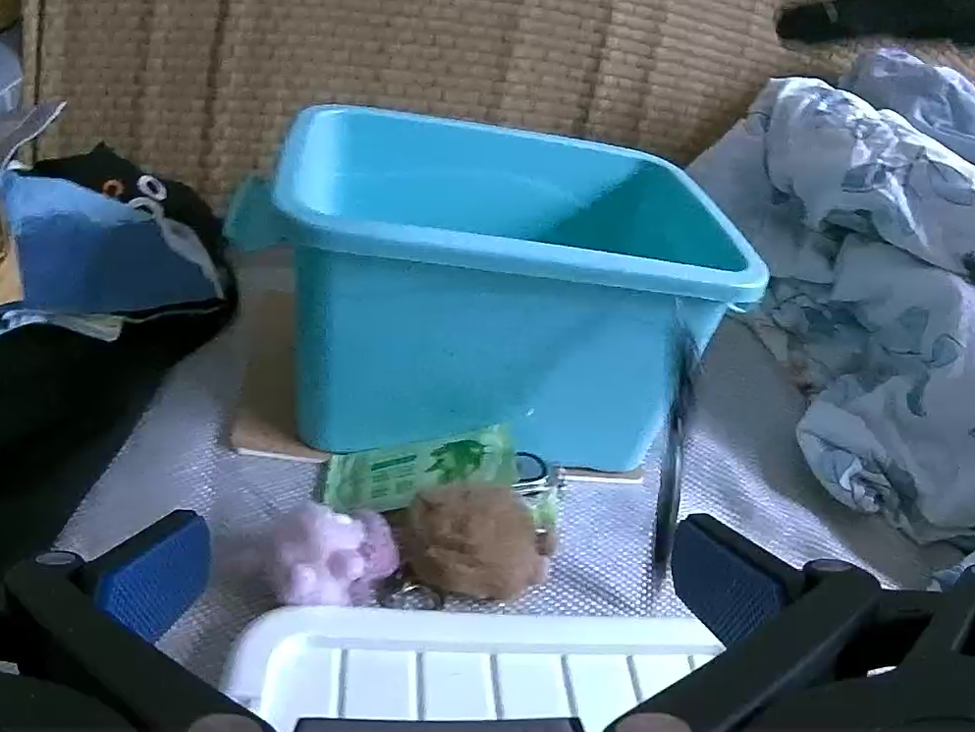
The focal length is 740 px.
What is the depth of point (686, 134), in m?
0.672
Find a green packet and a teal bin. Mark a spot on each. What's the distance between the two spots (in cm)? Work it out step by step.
Green packet: at (421, 470), depth ≈ 37.9 cm
Teal bin: at (500, 293), depth ≈ 34.5 cm
Gap in the image plane ≈ 9.7 cm
Depth gap = 37.9 - 34.5 = 3.4 cm
Total distance = sqrt(gap in the image plane^2 + depth gap^2) = sqrt(9.7^2 + 3.4^2) = 10.3 cm
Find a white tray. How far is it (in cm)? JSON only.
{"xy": [480, 666], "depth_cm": 29.4}
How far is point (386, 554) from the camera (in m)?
0.316
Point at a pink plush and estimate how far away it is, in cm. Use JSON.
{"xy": [338, 553], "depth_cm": 29.7}
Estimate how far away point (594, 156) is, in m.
0.478
